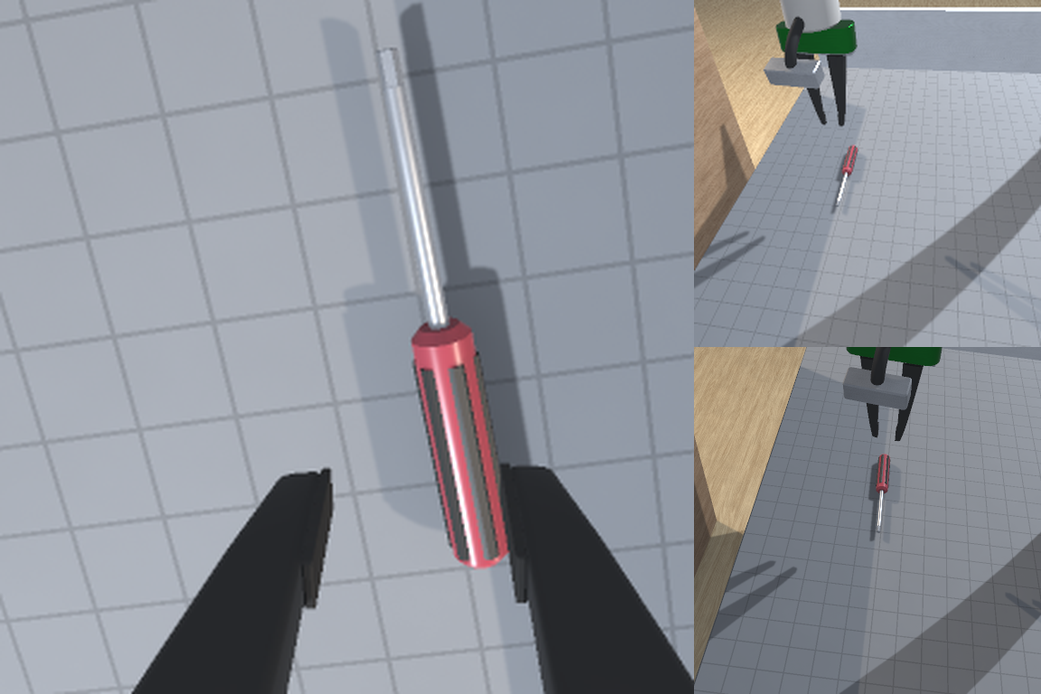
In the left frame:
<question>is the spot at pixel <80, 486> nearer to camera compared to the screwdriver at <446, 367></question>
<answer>No</answer>
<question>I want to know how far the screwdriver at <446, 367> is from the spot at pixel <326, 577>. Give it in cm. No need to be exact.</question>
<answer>9</answer>
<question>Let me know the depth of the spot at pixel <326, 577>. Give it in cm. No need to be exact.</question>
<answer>29</answer>
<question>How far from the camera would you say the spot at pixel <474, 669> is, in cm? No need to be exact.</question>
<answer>29</answer>
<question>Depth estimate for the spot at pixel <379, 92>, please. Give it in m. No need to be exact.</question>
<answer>0.23</answer>
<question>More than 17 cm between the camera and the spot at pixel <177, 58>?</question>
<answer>Yes</answer>
